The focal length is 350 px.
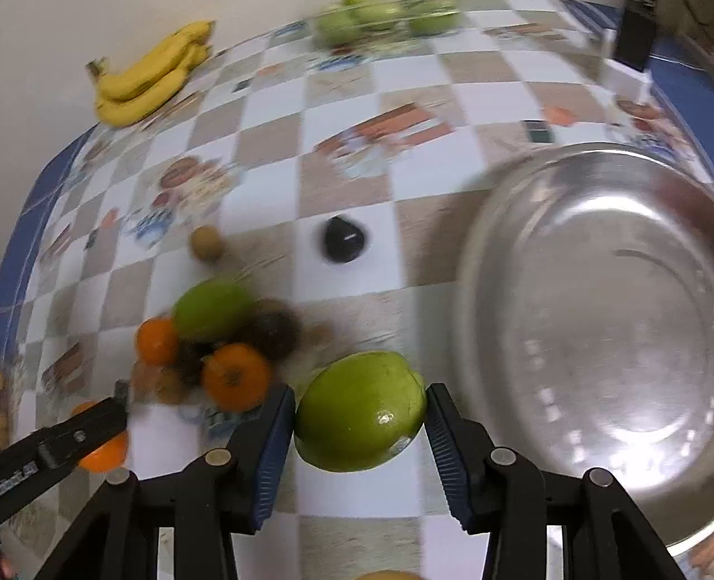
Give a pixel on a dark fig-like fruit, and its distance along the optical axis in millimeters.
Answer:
(343, 239), 194 millimeters

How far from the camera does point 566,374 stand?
15.2cm

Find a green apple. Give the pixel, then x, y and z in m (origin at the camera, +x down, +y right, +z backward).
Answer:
(360, 411), at (0.037, 0.001, -0.099)

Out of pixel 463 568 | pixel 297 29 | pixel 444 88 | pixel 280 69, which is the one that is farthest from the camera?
pixel 297 29

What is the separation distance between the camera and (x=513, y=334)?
16.4cm

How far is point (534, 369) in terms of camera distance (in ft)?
0.515

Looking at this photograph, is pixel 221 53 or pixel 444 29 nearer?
pixel 444 29

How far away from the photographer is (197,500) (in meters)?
0.056

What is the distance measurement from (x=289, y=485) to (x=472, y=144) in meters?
0.252

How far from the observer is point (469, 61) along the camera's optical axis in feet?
0.867

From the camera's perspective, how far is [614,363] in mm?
146

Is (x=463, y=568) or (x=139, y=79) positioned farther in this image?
(x=139, y=79)

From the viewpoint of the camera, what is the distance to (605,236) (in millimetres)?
172

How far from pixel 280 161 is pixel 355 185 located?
74 mm

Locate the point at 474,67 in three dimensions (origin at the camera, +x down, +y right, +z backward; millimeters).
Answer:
(-210, 109, -260)

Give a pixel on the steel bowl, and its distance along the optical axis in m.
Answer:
[621,345], 0.149 m

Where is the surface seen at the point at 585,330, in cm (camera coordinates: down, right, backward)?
(2.1, 12.6, -15.8)

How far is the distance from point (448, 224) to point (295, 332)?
4.45 inches

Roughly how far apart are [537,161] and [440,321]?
11.0cm

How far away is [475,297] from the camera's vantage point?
151 millimetres
